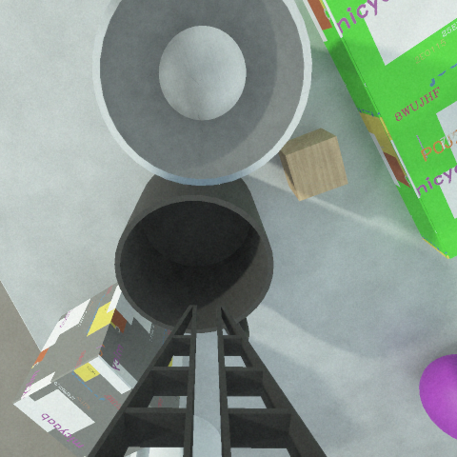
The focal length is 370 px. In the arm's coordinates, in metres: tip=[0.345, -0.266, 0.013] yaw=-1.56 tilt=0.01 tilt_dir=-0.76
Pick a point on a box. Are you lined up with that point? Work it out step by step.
Box: at (91, 370)
Where the gripper would land: (205, 225)
Gap right in the picture ≈ -0.068 m
Gap up in the picture ≈ -0.057 m
Picture right, in the arm's axes = (cos(yaw), sin(yaw)) = (cos(-1.56), sin(-1.56)) = (0.011, -1.000)
Picture up, in the arm's axes = (-sin(yaw), cos(yaw)) = (1.000, 0.011)
Move = gap right · picture right + gap up · picture up = -0.068 · (0.011, -1.000) + (-0.057) · (1.000, 0.011) = (-0.058, 0.067) m
Goal = tip + move = (0.345, -0.266) + (-0.058, 0.067) = (0.287, -0.199) m
Length of the move = √((-0.058)² + 0.067²) = 0.089 m
Lined up (within 0.02 m)? 0.089 ≥ 0.02, so no
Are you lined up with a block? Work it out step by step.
Block: at (313, 164)
Where the gripper would land: (205, 225)
Gap right in the picture ≈ 0.066 m
Gap up in the picture ≈ 0.051 m
Picture right, in the arm's axes = (cos(yaw), sin(yaw)) = (cos(-1.56), sin(-1.56)) = (0.011, -1.000)
Picture up, in the arm's axes = (-sin(yaw), cos(yaw)) = (1.000, 0.011)
Move = gap right · picture right + gap up · picture up = 0.066 · (0.011, -1.000) + 0.051 · (1.000, 0.011) = (0.052, -0.065) m
Goal = tip + move = (0.345, -0.266) + (0.052, -0.065) = (0.397, -0.331) m
Length of the move = √(0.052² + (-0.065)²) = 0.083 m
Lined up (within 0.02 m)? 0.083 ≥ 0.02, so no
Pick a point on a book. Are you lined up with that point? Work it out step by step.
Book: at (451, 124)
Where the gripper would land: (205, 225)
Gap right in the picture ≈ 0.142 m
Gap up in the picture ≈ 0.074 m
Picture right, in the arm's axes = (cos(yaw), sin(yaw)) = (cos(-1.56), sin(-1.56)) = (0.011, -1.000)
Picture up, in the arm's axes = (-sin(yaw), cos(yaw)) = (1.000, 0.011)
Move = gap right · picture right + gap up · picture up = 0.142 · (0.011, -1.000) + 0.074 · (1.000, 0.011) = (0.076, -0.141) m
Goal = tip + move = (0.345, -0.266) + (0.076, -0.141) = (0.421, -0.407) m
Length of the move = √(0.076² + (-0.141)²) = 0.160 m
Lined up (within 0.02 m)? 0.160 ≥ 0.02, so no
